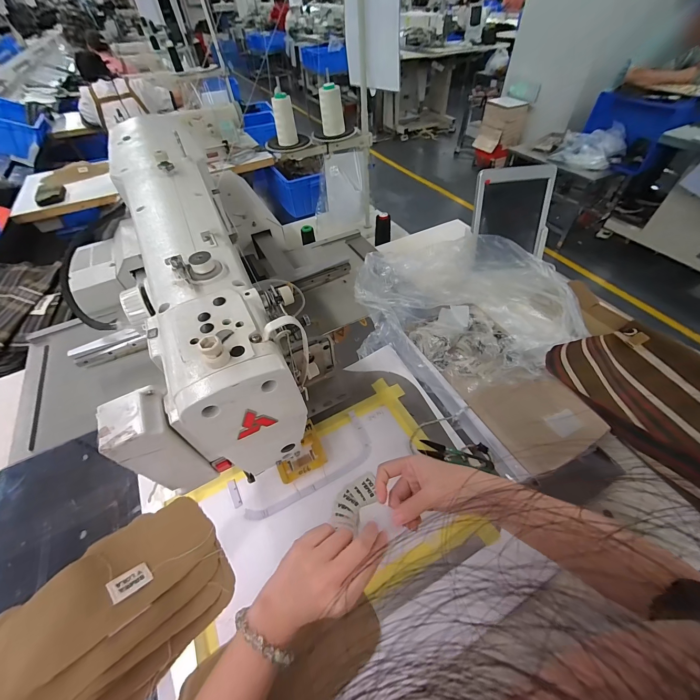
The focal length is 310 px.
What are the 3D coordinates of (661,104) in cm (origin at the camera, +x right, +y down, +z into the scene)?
(168.1, -132.1, 166.2)

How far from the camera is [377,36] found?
719mm

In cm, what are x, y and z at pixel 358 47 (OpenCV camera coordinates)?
(2.0, -75.1, 76.5)

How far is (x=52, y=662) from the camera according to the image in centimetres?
28.2

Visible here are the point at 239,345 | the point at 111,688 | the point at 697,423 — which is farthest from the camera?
the point at 697,423

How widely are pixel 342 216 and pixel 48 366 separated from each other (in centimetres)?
86.9

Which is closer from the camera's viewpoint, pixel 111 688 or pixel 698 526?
pixel 111 688

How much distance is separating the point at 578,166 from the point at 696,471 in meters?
2.272

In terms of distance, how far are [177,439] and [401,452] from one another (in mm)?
313

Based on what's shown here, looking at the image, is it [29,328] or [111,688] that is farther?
[29,328]

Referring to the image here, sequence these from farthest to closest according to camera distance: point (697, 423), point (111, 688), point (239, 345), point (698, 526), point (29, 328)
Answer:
point (29, 328) → point (697, 423) → point (698, 526) → point (111, 688) → point (239, 345)

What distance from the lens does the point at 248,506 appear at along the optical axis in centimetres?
42.3

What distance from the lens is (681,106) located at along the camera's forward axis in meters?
1.588

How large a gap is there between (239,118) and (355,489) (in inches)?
76.70

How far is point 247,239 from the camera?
75.5 centimetres

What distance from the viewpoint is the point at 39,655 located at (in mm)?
286

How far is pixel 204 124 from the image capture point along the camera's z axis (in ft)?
5.069

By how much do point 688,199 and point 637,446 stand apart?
7.397ft

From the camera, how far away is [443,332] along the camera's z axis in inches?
22.67

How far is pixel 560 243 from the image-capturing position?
226.0cm

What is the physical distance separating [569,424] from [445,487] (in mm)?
273

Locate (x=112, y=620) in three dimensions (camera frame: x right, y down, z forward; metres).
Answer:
(-0.249, 0.283, 0.323)
